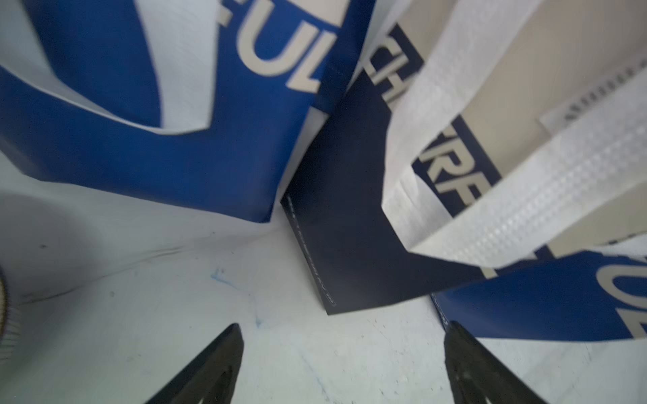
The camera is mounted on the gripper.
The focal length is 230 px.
> How far does the arm still need to advance before the fingertips are even with the bigger blue bag near (115, 120) in inches? Digits only.
1.7
> Shift the hand to face the bigger blue bag near (115, 120): how much over and up or down in inches? Digits only. Count right and down as positive.
(-3.8, -2.9)
